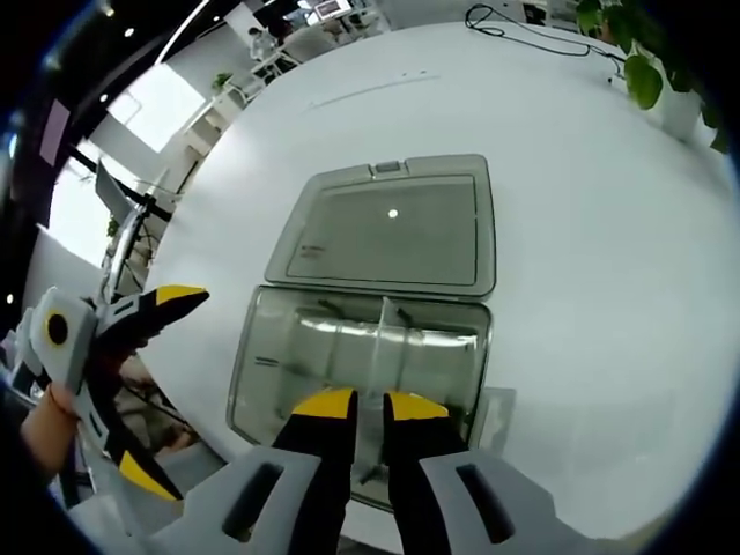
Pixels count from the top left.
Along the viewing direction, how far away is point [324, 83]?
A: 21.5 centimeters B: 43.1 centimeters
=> B
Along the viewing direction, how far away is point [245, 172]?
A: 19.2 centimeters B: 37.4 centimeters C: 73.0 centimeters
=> B
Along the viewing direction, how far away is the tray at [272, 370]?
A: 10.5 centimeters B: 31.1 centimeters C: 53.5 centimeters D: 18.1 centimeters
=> D
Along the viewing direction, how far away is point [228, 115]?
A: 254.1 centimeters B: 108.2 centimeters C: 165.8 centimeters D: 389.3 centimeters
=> A
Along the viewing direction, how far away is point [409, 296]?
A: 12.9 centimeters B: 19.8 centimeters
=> A
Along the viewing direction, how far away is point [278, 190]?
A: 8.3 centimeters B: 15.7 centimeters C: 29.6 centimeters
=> C
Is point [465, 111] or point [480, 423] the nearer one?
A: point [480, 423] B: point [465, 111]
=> A
